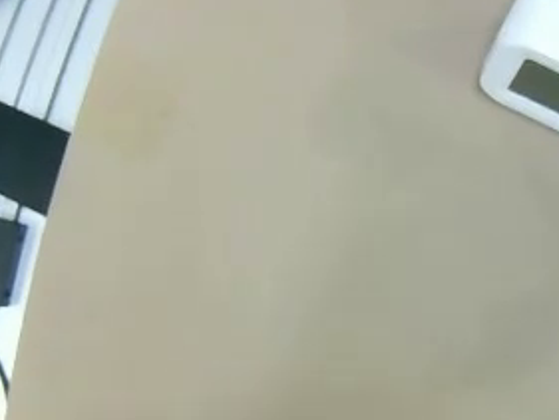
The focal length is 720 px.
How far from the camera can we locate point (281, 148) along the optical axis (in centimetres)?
34.0

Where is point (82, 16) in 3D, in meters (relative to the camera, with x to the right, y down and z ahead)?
(-0.151, -0.145, 0.521)

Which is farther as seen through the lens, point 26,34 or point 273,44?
point 26,34

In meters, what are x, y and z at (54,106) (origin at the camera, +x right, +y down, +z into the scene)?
(-0.165, -0.076, 0.510)

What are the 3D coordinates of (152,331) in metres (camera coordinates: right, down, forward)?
(-0.061, 0.056, 0.334)

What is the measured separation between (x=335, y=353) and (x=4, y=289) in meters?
0.276

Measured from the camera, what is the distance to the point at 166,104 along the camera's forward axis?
35.0cm

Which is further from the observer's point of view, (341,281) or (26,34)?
(26,34)

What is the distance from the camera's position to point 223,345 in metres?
0.329

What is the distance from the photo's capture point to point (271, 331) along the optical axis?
1.075ft

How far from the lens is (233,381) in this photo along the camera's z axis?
0.326m

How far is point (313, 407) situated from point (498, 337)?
0.091 metres

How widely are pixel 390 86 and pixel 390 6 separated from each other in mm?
42

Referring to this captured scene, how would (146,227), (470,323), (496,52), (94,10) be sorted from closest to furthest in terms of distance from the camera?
(496,52) → (470,323) → (146,227) → (94,10)

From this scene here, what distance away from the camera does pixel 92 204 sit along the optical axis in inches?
13.69

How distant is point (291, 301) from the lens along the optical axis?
1.079 ft

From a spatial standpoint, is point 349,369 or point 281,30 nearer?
point 349,369

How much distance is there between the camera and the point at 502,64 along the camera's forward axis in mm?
291

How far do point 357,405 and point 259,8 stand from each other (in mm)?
196

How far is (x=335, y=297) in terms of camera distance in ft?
1.071

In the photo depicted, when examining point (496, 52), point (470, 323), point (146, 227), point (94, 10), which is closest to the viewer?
point (496, 52)

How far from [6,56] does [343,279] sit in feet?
1.125

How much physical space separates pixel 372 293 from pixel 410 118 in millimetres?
84
